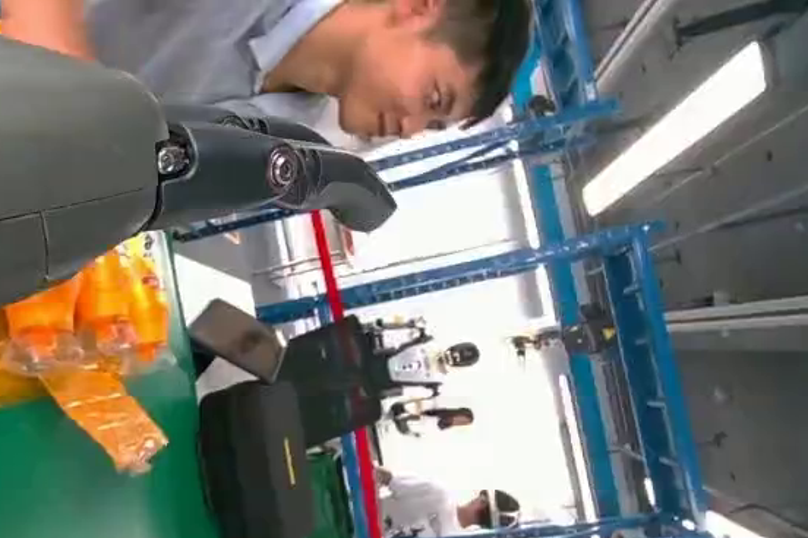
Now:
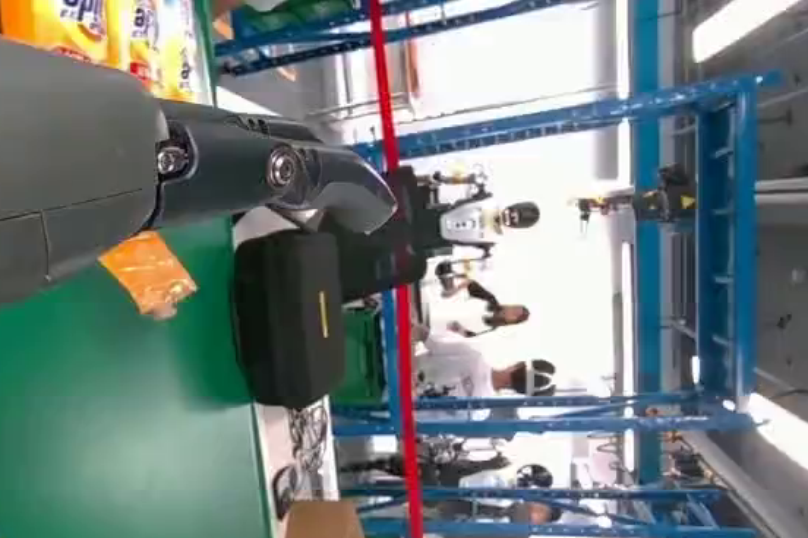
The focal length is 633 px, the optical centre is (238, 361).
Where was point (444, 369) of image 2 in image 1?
[410, 511]
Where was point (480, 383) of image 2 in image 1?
[447, 521]
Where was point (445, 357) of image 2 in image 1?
[410, 499]
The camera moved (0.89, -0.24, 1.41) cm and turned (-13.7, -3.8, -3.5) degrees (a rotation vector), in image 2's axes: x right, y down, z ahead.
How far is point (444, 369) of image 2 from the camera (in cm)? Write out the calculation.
In image 1: (410, 511)
Lens distortion: small
Without the rotation = (410, 511) rotated by (13.7, 3.8, 3.5) degrees = (445, 370)
Parallax in x = 445 - 444 = 1 px, too small to triangulate
Estimated depth ≈ 169.0 cm
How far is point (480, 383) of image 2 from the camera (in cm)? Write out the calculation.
In image 1: (447, 521)
Lens distortion: small
Without the rotation = (447, 521) rotated by (13.7, 3.8, 3.5) degrees = (481, 382)
Parallax in x = 481 - 480 = 1 px, too small to triangulate
Estimated depth ≈ 166.7 cm
